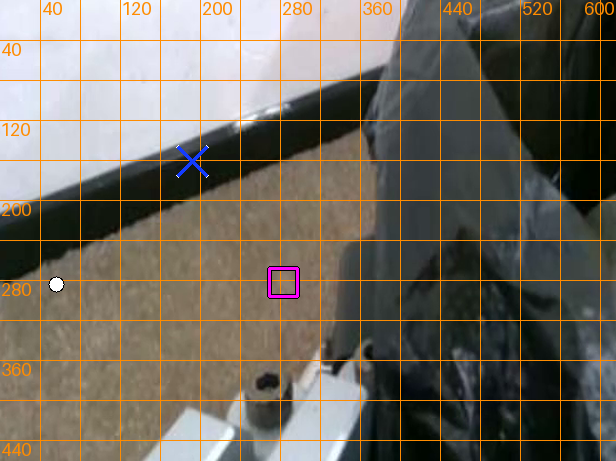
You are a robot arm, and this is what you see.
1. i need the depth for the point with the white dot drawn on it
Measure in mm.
around 473 millimeters
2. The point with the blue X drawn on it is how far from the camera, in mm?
around 497 millimeters
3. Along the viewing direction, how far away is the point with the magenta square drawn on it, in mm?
around 489 millimeters
